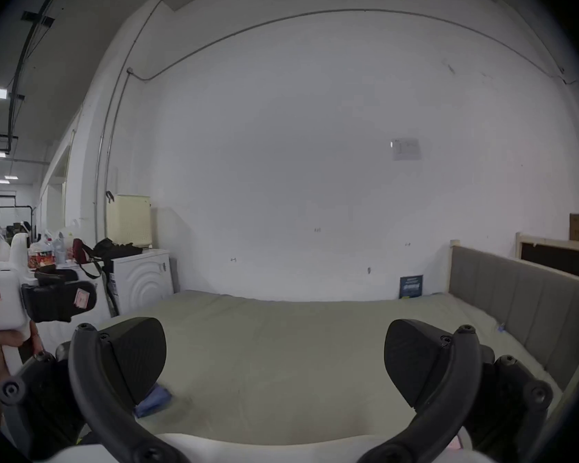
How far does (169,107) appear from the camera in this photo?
1.608 m

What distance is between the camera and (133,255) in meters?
1.140

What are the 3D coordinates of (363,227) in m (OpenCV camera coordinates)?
(0.482, -0.024, 1.228)

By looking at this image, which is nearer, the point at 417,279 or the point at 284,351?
the point at 284,351

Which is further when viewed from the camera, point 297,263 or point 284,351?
point 297,263

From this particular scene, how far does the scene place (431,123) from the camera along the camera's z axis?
1.044m

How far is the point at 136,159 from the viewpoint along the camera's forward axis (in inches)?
69.02

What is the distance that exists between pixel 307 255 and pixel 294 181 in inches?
20.27

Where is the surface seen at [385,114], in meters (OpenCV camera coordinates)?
(0.701, -0.825, 1.128)

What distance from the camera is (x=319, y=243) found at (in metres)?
1.301

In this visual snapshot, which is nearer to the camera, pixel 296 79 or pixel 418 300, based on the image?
pixel 418 300

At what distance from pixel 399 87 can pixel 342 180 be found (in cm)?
92.5

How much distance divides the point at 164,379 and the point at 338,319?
0.854 meters

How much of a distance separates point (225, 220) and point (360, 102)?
136.4cm

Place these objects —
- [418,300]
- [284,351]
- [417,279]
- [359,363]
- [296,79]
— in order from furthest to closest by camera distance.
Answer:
[296,79]
[417,279]
[418,300]
[284,351]
[359,363]

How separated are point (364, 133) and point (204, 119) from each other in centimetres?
137.9

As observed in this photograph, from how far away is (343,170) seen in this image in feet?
4.057

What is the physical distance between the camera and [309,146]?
128.1cm

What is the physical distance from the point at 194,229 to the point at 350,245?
4.110 feet

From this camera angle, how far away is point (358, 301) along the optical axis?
121.4 cm

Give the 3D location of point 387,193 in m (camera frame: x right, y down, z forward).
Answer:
(0.651, -0.248, 1.175)

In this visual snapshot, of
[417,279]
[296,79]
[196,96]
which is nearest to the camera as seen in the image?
[417,279]

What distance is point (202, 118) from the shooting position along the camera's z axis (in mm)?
1492
